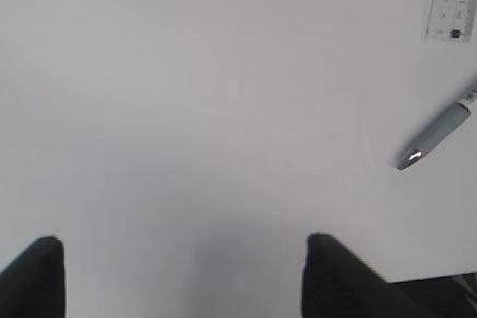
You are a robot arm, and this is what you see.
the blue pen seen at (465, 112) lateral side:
right
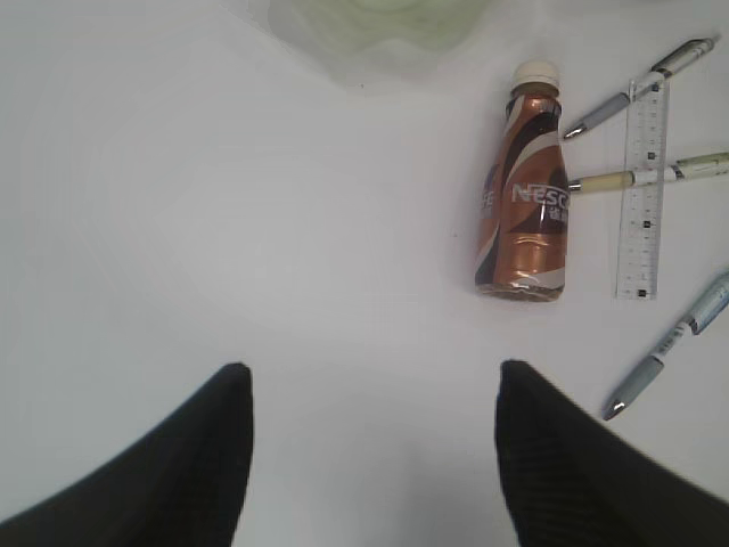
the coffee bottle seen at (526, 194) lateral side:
right
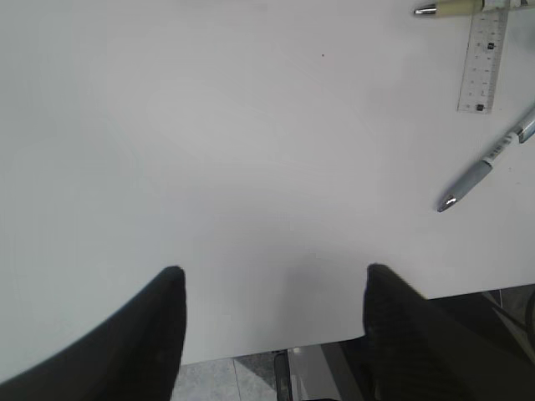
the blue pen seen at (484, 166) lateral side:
right
